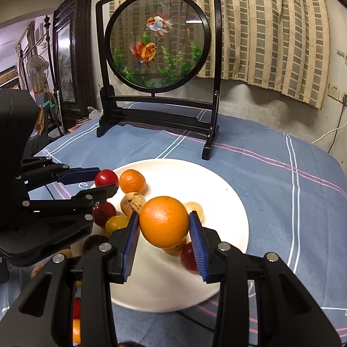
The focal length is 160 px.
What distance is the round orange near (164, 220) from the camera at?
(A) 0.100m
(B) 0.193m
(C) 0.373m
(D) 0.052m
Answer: A
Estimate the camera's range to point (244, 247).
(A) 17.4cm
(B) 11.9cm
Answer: A
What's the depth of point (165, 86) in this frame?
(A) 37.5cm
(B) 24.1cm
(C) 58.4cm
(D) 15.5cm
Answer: A
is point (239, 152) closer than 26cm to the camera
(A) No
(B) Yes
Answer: A
